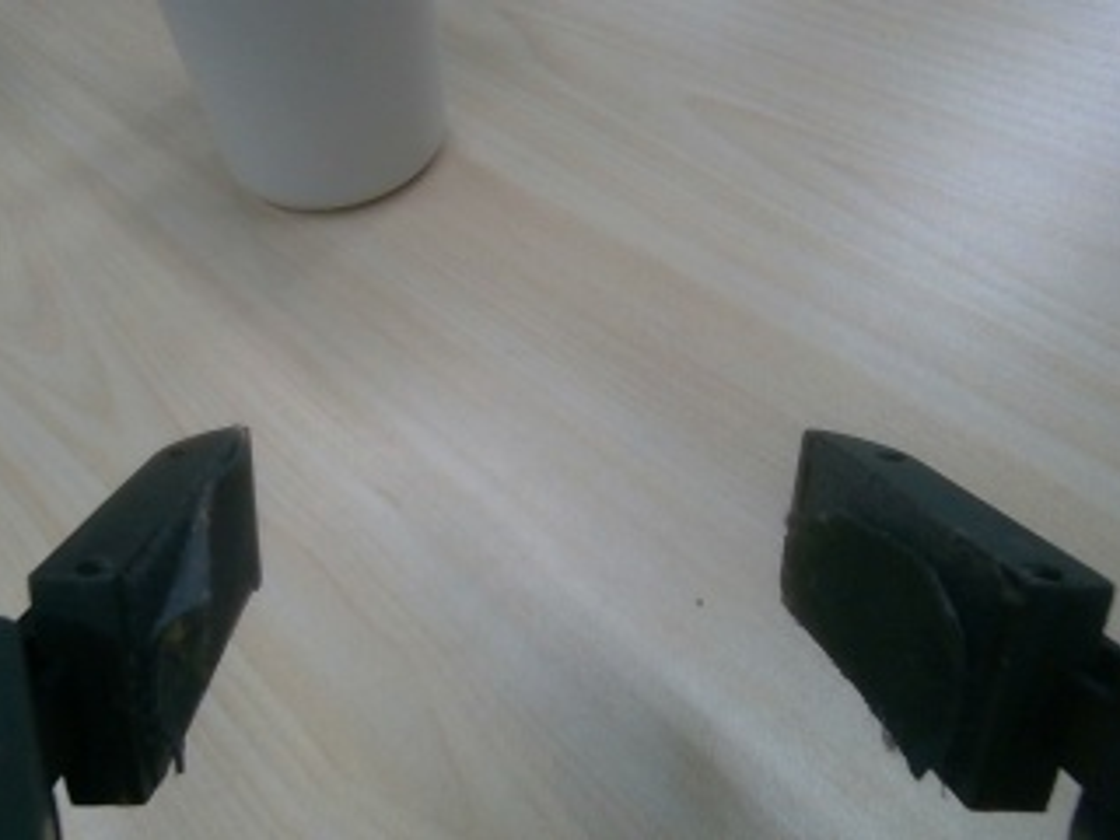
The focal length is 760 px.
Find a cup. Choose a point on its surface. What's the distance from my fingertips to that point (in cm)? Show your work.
Where the fingertips would meet: at (510, 464), depth ~ 11.2 cm
Cup: at (313, 71), depth ~ 18.6 cm
Ahead = object depth - fingertip depth = 18.6 - 11.2 = 7.4 cm
Right of the fingertips ~ -4.2 cm
Down from the fingertips ~ -9.2 cm
Distance = sqrt(ahead**2 + right**2 + down**2) = sqrt(7.4**2 + (-4.2)**2 + (-9.2)**2) = 12.5 cm
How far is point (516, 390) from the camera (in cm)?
18.0
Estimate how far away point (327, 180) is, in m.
0.214
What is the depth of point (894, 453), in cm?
8.7
